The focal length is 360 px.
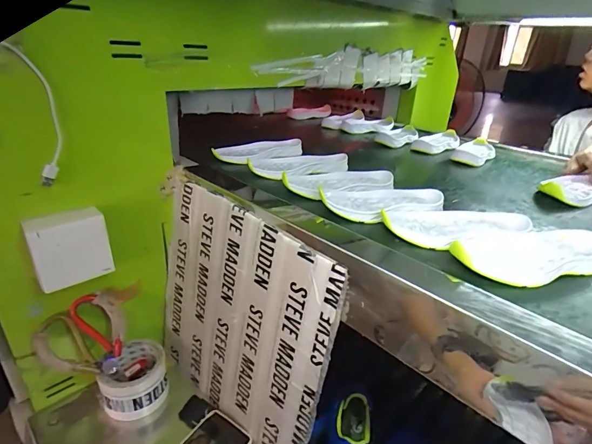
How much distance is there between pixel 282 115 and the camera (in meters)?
1.127

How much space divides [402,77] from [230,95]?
0.508 m

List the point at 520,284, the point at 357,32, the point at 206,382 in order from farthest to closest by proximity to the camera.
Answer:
the point at 357,32 > the point at 206,382 > the point at 520,284

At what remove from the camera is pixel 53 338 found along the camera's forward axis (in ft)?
1.761

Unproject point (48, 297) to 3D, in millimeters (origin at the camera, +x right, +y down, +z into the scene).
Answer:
(-345, 106, 501)

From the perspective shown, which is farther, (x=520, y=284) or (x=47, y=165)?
(x=47, y=165)

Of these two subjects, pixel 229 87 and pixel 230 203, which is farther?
pixel 229 87

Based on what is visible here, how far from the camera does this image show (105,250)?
0.484 m

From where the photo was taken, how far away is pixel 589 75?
3.321 feet

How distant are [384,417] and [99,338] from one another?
0.484 meters

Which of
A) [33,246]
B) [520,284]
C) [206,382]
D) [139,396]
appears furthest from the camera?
[206,382]

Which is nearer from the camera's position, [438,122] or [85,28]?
[85,28]

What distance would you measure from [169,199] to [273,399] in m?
0.338

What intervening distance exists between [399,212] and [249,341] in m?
0.264

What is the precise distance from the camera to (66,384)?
1.871 feet

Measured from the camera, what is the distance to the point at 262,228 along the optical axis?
17.31 inches

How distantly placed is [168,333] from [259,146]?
38.6 centimetres

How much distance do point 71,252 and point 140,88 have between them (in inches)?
9.84

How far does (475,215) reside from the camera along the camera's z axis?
0.452 metres

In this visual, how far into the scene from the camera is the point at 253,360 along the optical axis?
0.489m

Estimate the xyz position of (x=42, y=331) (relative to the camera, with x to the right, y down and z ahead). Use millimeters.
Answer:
(-356, 153, 503)

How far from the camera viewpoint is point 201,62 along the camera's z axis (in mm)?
532

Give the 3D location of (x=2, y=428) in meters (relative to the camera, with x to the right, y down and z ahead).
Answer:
(-1.002, 0.705, 1.223)
